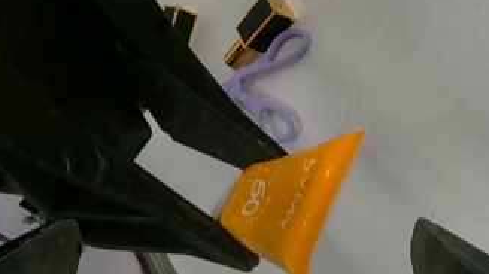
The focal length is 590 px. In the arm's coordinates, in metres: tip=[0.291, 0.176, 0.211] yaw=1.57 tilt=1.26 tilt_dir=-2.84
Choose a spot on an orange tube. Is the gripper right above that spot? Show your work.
Orange tube: pixel (281, 198)
Spot straight below the gripper: (283, 237)
Offset right in the image: about -0.010 m
Offset up in the image: about 0.013 m
Image right, in the arm's axes = (cos(yaw), sin(yaw)) = (cos(1.57), sin(1.57)) = (0.001, 1.000)
Image up, in the arm's axes = (-sin(yaw), cos(yaw)) = (-1.000, 0.001)
Move = offset right * image right + offset up * image up = -0.010 * (0.001, 1.000) + 0.013 * (-1.000, 0.001) = (-0.013, -0.010) m
Goal = tip + move = (0.291, 0.176) + (-0.013, -0.010) = (0.278, 0.166) m
Length of the move = sqrt((-0.013)^2 + (-0.010)^2) = 0.016 m
Lined up (within 0.02 m)? 0.016 < 0.02, so yes
